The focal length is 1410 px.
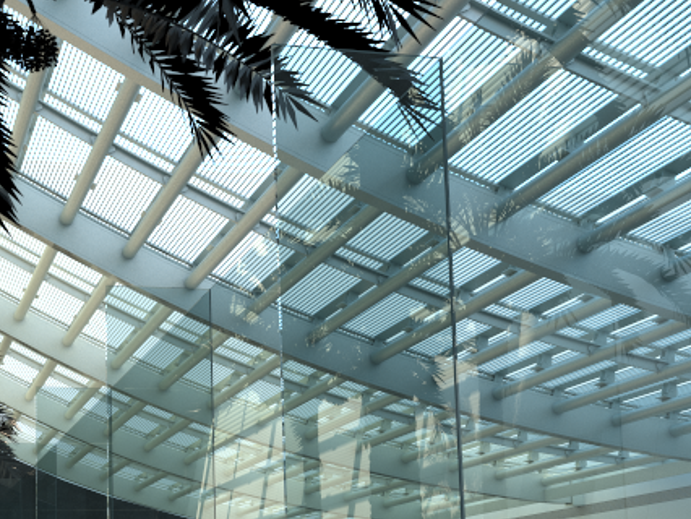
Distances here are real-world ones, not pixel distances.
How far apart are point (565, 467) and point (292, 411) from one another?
80 cm

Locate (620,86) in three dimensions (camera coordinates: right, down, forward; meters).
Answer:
(0.60, -0.37, 3.22)

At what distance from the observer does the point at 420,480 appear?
12.7 ft

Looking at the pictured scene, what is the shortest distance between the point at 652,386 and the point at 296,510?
112 cm

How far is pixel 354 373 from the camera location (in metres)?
3.88

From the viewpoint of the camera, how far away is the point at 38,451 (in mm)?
9116

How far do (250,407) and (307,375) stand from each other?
2.22 m

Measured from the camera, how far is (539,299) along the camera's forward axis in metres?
3.52

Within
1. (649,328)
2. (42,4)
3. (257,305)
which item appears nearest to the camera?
(649,328)

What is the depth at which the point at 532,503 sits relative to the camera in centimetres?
349

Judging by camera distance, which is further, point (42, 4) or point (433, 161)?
point (42, 4)

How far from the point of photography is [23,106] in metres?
16.2

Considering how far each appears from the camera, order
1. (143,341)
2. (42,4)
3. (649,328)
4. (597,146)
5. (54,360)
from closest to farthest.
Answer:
(649,328)
(597,146)
(143,341)
(42,4)
(54,360)

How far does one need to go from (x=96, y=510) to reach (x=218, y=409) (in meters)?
2.96

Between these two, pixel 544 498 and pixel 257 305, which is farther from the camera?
pixel 257 305

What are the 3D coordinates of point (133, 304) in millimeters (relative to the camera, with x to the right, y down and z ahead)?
(-1002, 212, 6656)

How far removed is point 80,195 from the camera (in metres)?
17.9

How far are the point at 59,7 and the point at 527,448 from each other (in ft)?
35.3

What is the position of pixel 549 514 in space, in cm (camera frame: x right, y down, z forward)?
(49, 62, 340)

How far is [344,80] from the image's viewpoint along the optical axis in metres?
4.09

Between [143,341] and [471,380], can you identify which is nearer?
[471,380]

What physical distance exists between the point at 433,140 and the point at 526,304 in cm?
74

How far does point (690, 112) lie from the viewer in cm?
295
